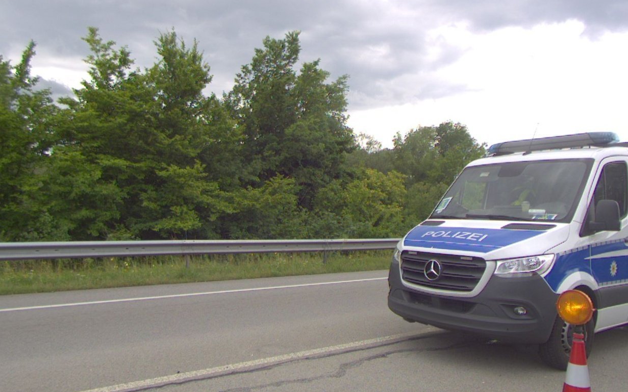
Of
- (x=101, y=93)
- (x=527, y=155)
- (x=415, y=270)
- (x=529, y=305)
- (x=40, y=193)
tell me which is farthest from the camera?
(x=101, y=93)

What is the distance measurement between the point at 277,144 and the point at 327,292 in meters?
13.0

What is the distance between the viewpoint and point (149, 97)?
1652cm

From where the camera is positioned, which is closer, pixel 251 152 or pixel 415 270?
pixel 415 270

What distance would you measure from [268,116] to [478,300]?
1784cm

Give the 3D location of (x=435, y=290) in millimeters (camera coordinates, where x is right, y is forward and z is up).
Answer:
(1238, 5204, -931)

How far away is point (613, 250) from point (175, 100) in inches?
552

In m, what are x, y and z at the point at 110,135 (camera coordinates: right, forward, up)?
(-6.70, 16.17, 1.89)

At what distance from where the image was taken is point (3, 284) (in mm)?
8249

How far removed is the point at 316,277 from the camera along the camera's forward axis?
35.6ft

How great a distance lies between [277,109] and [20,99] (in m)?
10.9

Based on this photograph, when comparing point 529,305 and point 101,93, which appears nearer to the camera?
point 529,305

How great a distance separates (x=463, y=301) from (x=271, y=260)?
28.5ft

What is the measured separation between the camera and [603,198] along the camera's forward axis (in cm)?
632

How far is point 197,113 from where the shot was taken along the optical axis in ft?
60.5

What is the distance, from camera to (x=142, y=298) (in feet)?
25.4

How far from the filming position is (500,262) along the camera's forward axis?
508 cm

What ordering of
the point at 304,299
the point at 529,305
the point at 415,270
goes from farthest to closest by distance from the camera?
the point at 304,299, the point at 415,270, the point at 529,305

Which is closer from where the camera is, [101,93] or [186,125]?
[101,93]

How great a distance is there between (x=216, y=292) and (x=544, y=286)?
5480 millimetres

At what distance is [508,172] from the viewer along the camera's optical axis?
7104mm

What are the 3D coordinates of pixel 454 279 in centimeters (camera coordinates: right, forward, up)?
(139, 508, -80)

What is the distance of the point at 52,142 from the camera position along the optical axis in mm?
14400
